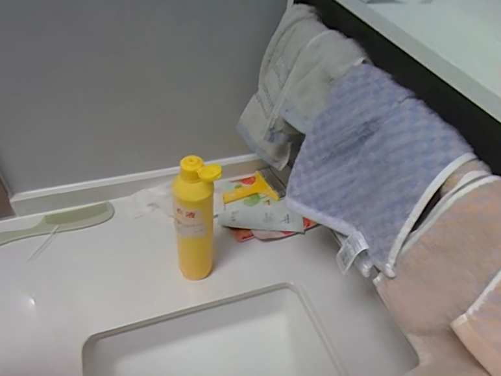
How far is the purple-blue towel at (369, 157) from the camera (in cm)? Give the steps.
Endpoints: (439, 116), (340, 264)
Real size ≈ 18.7 cm
Size in pixels = √((439 - 340)² + (264 - 116)²) = 178 px
Focal length ≈ 370 px
Distance from the camera = focal length · real size / size in pixels = 370 · 18.7 / 178 = 38.9 cm
